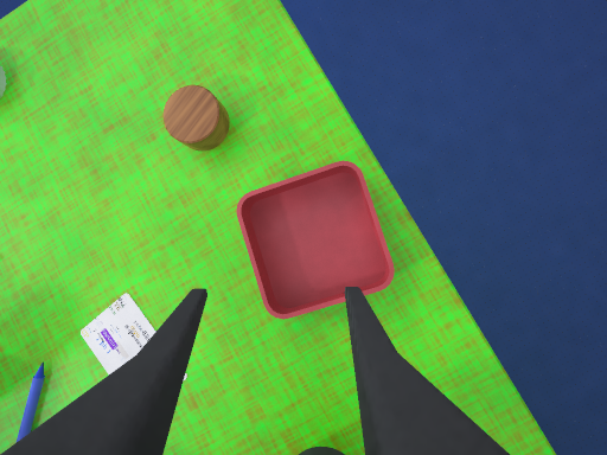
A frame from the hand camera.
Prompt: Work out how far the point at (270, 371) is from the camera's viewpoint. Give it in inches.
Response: 10.9

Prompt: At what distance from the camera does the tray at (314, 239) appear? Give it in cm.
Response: 27.5

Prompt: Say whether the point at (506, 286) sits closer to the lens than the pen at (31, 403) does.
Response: no

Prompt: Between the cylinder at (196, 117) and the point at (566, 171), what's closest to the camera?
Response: cylinder at (196, 117)

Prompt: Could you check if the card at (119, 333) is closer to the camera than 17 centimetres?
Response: no

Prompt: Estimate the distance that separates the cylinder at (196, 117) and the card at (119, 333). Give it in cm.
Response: 18.5

